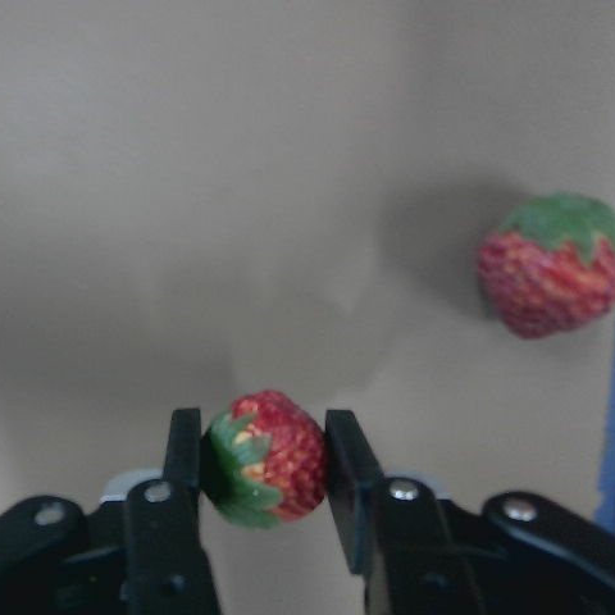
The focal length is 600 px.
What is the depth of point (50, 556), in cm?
9.9
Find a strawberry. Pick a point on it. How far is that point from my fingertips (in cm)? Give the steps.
Where the fingertips would meet: at (264, 450), depth ≈ 15.9 cm
Strawberry: at (264, 447), depth ≈ 13.4 cm
Forward = object depth - fingertip depth = 13.4 - 15.9 = -2.5 cm
Right of the fingertips ≈ -0.2 cm
Down from the fingertips ≈ -0.7 cm
Total distance = √(forward² + right² + down²) = √((-2.5)² + (-0.2)² + (-0.7)²) = 2.6 cm
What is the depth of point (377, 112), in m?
0.146
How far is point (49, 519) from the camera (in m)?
0.104
